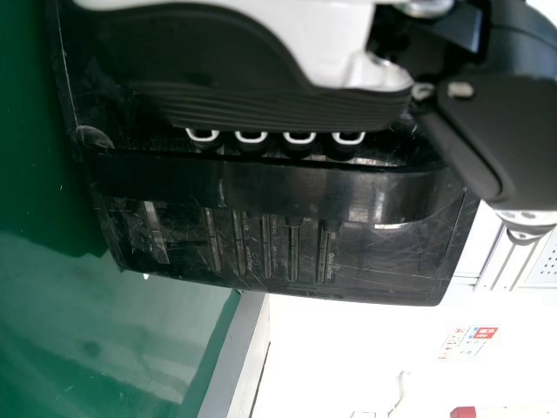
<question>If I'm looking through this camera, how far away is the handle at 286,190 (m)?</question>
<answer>Roughly 0.123 meters.</answer>
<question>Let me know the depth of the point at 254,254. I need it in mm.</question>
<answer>Roughly 182 millimeters.</answer>
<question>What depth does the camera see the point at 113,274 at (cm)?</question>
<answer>Roughly 24.4 centimeters.</answer>
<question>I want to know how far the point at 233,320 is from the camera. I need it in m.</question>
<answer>Roughly 0.635 meters.</answer>
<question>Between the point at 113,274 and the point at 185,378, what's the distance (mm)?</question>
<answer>Roughly 253 millimeters.</answer>
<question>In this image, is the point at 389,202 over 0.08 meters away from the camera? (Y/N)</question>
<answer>Y.</answer>
